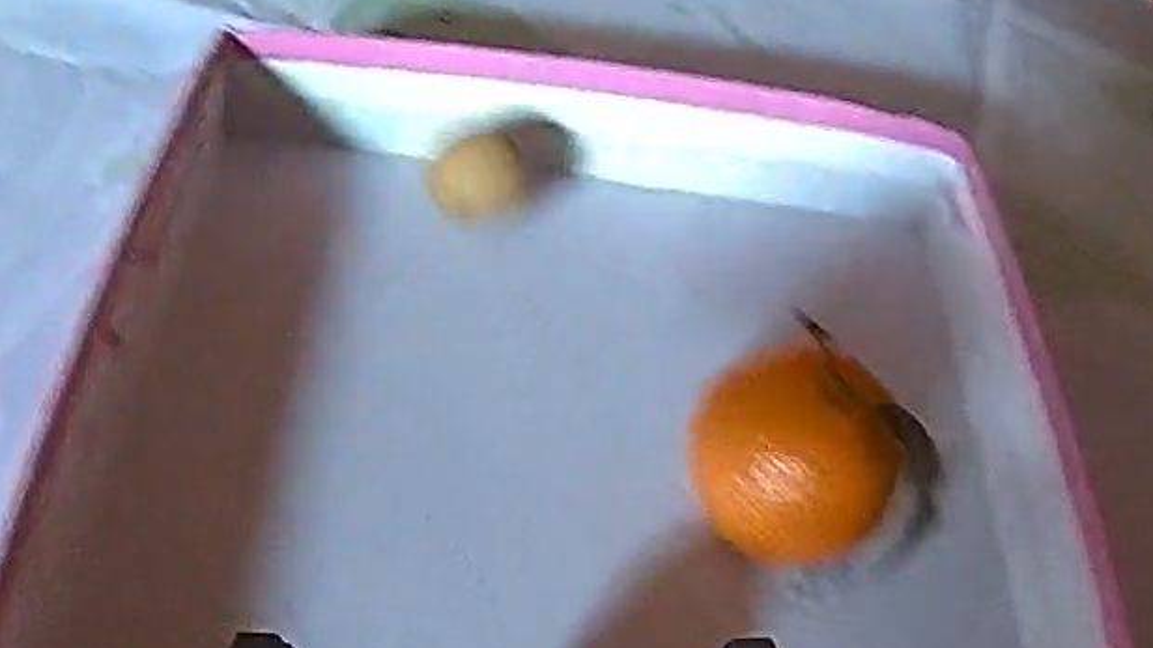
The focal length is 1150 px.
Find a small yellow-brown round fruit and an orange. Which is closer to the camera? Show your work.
Small yellow-brown round fruit: at (481, 176), depth: about 25.8 cm
Orange: at (791, 437), depth: about 19.2 cm
Depths: 19.2 < 25.8
Answer: orange
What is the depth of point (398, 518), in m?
0.208
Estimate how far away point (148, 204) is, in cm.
21.9
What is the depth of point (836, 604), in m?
0.208
